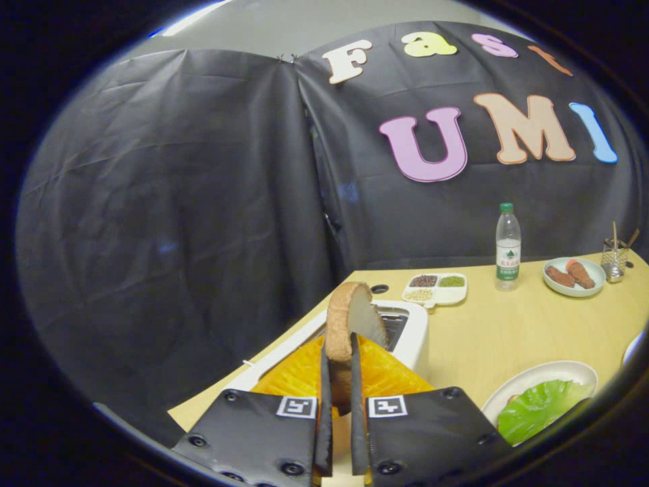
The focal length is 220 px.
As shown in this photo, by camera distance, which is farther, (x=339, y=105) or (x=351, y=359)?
(x=339, y=105)

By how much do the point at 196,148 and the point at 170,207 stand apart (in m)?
0.225

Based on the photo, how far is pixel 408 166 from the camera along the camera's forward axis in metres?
0.776

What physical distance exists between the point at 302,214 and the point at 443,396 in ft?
2.667

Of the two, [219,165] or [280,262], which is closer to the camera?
[219,165]

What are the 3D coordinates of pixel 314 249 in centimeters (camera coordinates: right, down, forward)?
(-3.8, 2.8, 85.4)

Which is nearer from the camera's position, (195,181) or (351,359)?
(351,359)

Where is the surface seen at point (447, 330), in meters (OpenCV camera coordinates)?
(0.233, 0.192, 0.349)

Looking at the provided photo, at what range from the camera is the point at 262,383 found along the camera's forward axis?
0.082 metres

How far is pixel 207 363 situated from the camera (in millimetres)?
493

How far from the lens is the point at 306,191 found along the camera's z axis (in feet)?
2.781

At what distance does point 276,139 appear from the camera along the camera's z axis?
77.8cm

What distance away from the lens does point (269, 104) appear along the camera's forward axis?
0.748 meters

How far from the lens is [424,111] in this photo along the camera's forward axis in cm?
65.0

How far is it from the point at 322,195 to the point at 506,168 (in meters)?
0.754

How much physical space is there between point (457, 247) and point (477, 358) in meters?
0.596

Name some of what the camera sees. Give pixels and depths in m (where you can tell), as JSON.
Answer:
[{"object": "lettuce", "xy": [539, 410]}, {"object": "toaster", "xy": [408, 331], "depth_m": 0.170}, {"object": "bread slice", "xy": [350, 325]}]

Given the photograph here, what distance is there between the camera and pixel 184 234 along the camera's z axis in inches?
20.36
